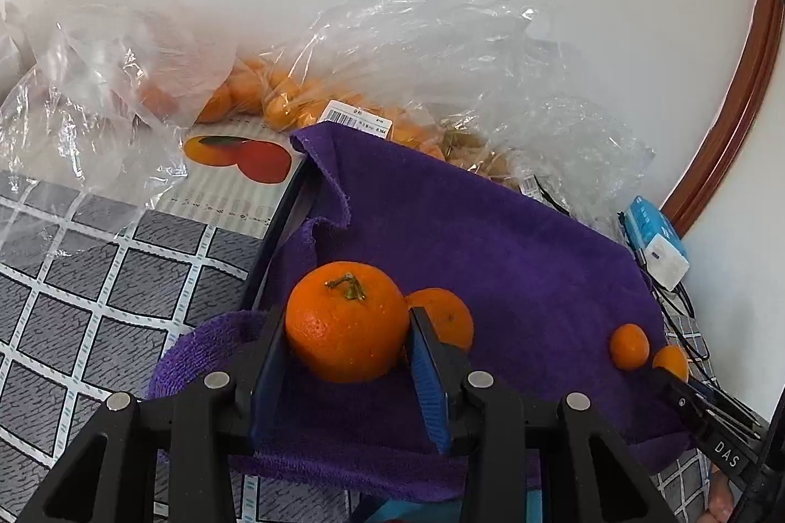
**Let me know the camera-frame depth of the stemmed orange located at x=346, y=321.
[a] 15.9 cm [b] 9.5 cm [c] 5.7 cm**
b

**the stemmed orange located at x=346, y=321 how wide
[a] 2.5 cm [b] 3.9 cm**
b

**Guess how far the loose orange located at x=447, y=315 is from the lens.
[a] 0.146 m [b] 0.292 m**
a

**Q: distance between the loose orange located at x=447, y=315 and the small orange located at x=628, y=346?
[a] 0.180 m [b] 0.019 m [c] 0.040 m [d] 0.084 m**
a

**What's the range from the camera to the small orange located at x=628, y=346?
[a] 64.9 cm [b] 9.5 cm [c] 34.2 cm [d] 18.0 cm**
d

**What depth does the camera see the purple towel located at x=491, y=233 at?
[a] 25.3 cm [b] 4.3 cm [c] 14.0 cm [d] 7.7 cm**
a

